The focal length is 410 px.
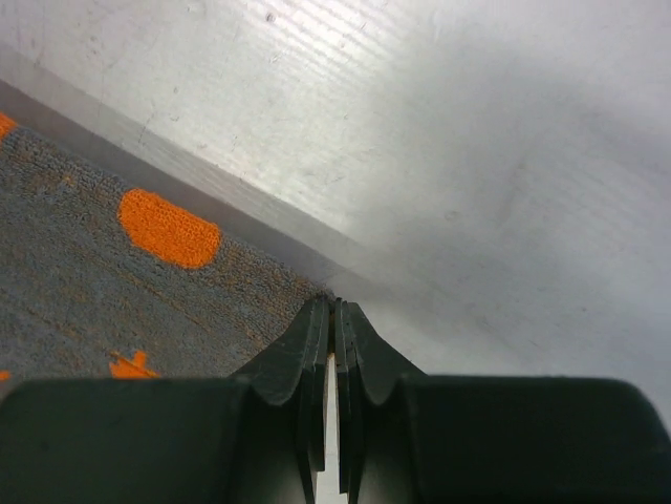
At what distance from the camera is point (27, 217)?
0.552ft

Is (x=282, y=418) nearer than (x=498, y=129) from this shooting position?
Yes

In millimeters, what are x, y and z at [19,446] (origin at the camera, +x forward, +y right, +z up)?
(29, -22, -14)

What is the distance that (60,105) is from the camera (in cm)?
16.9

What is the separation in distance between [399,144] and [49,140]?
14.4 cm

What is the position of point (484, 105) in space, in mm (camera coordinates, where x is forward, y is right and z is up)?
(145, 54, 51)

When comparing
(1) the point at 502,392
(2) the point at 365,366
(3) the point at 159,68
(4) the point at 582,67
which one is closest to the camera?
(1) the point at 502,392

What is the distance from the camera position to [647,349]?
168 mm

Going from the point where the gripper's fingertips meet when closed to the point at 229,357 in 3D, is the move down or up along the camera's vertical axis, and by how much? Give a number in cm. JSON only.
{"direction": "down", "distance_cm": 2.7}

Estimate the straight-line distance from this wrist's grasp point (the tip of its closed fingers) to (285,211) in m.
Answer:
0.044

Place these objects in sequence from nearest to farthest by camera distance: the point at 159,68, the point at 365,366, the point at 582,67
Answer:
the point at 365,366
the point at 582,67
the point at 159,68

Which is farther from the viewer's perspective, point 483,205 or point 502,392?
point 483,205

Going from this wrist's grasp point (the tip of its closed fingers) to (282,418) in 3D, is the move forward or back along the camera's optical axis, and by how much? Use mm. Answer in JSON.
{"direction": "back", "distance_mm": 105}

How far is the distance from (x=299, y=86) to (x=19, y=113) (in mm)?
122

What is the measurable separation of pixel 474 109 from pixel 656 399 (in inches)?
5.82

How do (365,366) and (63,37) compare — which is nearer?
(365,366)

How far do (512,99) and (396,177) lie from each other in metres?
0.048

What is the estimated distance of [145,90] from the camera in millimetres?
161

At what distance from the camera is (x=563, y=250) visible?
0.159m

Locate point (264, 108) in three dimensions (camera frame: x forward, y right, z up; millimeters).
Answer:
(157, -26, 54)

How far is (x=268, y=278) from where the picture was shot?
164 millimetres

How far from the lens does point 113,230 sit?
0.164m

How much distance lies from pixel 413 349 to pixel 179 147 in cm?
13.2

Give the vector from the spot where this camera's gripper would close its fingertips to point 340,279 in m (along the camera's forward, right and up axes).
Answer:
(0.029, 0.006, 0.006)

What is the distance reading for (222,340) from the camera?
0.172 meters

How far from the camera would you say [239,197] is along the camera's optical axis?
0.172 metres
